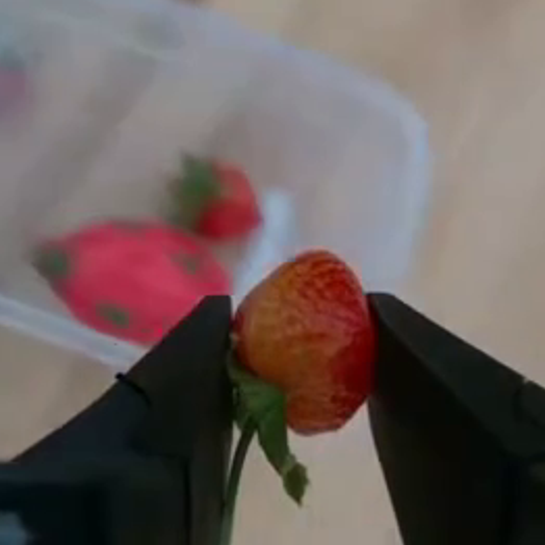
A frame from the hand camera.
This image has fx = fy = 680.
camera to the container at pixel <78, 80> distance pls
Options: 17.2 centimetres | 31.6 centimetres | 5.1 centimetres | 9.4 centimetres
31.6 centimetres
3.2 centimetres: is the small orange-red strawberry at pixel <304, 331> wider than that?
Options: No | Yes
No
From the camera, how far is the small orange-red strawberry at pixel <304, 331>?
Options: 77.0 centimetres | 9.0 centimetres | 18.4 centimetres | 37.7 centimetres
9.0 centimetres
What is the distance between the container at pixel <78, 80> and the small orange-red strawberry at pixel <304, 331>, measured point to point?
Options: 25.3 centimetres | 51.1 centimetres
25.3 centimetres
